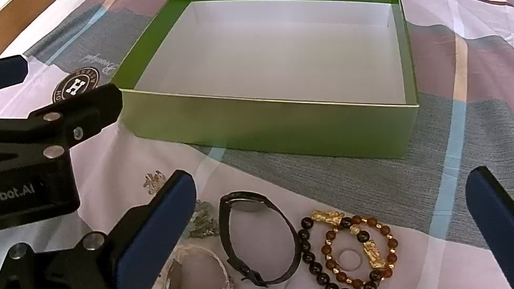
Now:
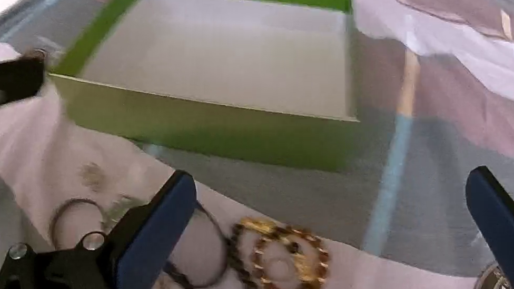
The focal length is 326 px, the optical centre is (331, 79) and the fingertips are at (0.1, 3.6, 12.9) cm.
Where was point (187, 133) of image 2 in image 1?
[249, 134]
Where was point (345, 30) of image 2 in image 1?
[394, 21]
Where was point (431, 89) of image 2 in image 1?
[482, 72]
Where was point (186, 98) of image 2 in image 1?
[246, 99]
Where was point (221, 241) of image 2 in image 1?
[292, 235]
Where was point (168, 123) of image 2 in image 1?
[229, 126]
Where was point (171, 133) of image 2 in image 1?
[233, 135]
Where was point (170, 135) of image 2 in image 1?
[232, 137]
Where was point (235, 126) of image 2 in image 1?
[296, 122]
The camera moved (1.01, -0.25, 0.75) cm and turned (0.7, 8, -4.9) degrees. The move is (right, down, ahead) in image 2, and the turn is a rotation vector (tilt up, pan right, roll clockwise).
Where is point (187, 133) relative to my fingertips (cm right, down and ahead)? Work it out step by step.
Same point in image 1: (249, 134)
Lens distortion: too large to triangulate
Depth by eye ≈ 24.9 cm
Right of the camera ≈ -12.0 cm
Down from the camera ≈ 4.5 cm
From the fingertips = (right, down, depth) - fingertips = (-12.0, 4.5, 24.9) - (0.1, 3.6, 12.9) = (-12.1, 0.9, 12.0) cm
Would the fingertips close on that exact spot? no
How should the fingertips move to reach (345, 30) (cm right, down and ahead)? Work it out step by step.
Same point in image 1: (394, 21)
Lens distortion: small
With the camera's turn undone = (394, 21) rotated by (-0.7, -8, 4.9) degrees = (352, 30)
Parallax in x = 352 - 345 = 7 px, too small to triangulate
Depth by eye ≈ 37.9 cm
Right of the camera = (x - centre x) · depth / focal length = (345 - 331) · 37.9 / 326 = 1.6 cm
Down from the camera = (y - centre y) · depth / focal length = (30 - 79) · 37.9 / 326 = -5.7 cm
From the fingertips = (right, down, depth) - fingertips = (1.6, -5.7, 37.9) - (0.1, 3.6, 12.9) = (1.5, -9.3, 25.0) cm
Would the fingertips close on that exact spot? no
